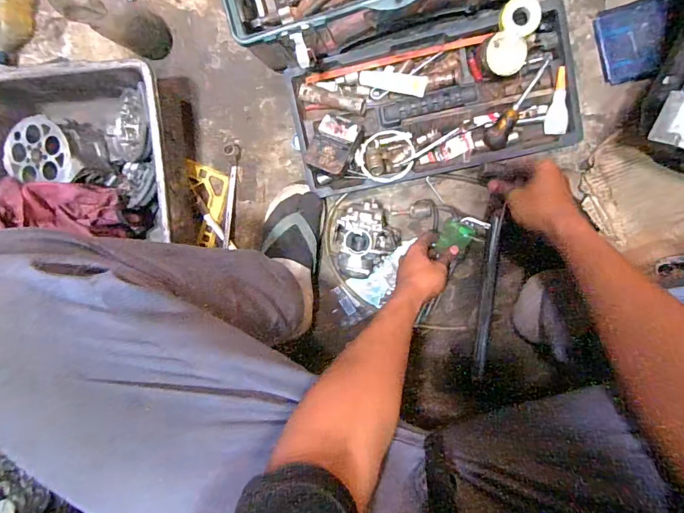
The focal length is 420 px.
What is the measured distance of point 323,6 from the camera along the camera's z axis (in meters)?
0.593

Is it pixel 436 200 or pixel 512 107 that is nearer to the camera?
pixel 512 107

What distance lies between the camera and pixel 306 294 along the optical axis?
68.6 cm

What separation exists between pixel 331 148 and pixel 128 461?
1.548ft

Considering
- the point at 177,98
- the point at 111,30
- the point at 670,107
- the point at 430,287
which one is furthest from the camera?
the point at 177,98

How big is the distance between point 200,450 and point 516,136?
58.3 cm

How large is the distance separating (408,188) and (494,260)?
187 millimetres

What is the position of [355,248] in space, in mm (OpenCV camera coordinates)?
(23, -15, 664)

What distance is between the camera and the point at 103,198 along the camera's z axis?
2.248 feet

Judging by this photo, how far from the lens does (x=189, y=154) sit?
2.471 ft

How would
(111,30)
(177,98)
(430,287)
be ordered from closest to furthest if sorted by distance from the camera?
(430,287) < (111,30) < (177,98)

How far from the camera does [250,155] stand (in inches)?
28.60

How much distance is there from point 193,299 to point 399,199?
39.8 cm

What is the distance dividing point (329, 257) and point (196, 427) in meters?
0.404

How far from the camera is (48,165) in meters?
0.668

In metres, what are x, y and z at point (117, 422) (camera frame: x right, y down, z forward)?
(-0.168, 0.124, 0.330)

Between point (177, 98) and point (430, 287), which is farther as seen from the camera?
point (177, 98)

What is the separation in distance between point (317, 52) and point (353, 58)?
0.185ft

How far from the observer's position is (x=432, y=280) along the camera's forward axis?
56.0 cm

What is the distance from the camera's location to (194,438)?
1.189 feet

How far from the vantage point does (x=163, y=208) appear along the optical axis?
63.0 cm

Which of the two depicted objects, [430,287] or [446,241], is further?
[446,241]

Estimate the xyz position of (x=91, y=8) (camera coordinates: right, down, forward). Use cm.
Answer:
(-33.2, -33.2, 56.0)
